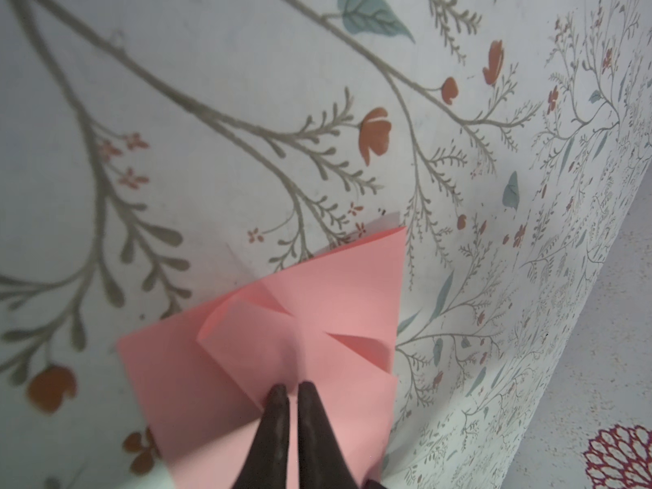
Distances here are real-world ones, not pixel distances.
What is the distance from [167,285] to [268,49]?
0.184 ft

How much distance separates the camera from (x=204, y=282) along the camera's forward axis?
0.217 feet

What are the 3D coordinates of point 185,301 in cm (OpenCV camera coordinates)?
(-3.5, 1.3, 6.4)

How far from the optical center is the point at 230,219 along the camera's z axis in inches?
2.60

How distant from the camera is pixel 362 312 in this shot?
0.112m

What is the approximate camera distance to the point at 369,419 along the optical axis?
141mm

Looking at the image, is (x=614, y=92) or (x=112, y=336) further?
(x=614, y=92)

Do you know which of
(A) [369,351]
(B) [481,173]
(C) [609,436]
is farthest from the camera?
(C) [609,436]

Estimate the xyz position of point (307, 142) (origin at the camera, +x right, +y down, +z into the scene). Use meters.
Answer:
(-0.006, -0.026, 0.074)

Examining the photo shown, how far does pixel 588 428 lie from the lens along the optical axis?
1.920 feet

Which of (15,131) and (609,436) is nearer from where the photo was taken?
(15,131)

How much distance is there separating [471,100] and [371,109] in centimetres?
6.0

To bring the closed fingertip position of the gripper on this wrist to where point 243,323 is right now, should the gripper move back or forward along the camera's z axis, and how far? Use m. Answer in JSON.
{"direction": "back", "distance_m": 0.017}

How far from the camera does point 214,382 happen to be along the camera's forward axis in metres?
0.076

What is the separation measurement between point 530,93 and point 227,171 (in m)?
0.167

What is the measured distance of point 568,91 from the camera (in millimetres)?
188

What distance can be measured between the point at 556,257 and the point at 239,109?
0.352m

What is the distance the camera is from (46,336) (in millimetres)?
48

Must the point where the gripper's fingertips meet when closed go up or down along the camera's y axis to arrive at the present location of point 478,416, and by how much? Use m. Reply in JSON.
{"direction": "down", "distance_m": 0.112}

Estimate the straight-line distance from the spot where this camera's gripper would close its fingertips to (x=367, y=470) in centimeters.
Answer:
10.0

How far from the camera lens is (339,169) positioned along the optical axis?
0.276 ft

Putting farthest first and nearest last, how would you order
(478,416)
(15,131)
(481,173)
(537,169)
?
(478,416)
(537,169)
(481,173)
(15,131)

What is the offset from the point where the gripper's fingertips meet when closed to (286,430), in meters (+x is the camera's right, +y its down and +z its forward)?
(0.000, -0.002, -0.018)

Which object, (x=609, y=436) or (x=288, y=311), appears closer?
(x=288, y=311)

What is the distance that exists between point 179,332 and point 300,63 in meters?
0.069

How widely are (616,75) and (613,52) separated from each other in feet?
0.106

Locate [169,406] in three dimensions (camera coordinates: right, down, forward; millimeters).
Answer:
(-42, 40, 69)
